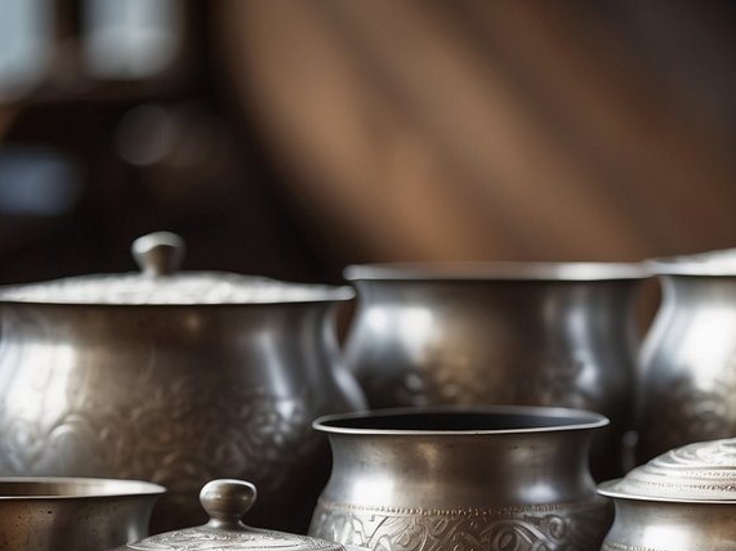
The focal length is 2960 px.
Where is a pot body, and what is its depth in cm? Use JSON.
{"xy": [164, 399], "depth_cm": 133.6}
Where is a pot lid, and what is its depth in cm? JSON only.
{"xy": [164, 283], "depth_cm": 136.3}
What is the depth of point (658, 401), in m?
1.40
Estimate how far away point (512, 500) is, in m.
1.29
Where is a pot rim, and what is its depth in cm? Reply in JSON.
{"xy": [463, 412], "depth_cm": 138.1}
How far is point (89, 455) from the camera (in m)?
1.34
